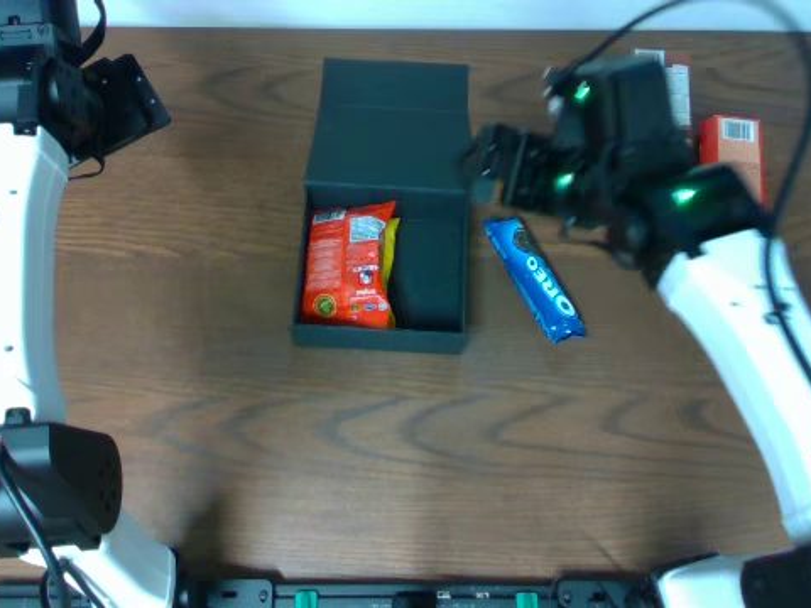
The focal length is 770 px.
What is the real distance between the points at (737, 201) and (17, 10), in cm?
48.6
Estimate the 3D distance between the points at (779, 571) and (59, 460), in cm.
40.5
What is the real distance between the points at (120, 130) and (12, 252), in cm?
24.2
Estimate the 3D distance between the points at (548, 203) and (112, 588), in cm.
45.8
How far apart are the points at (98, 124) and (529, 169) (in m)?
0.346
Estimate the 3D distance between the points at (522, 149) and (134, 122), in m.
0.326
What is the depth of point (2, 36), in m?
0.516
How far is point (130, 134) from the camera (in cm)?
65.2
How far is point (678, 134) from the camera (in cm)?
53.0
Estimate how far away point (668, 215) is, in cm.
48.3
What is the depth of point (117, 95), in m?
0.646
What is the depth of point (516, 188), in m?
0.635
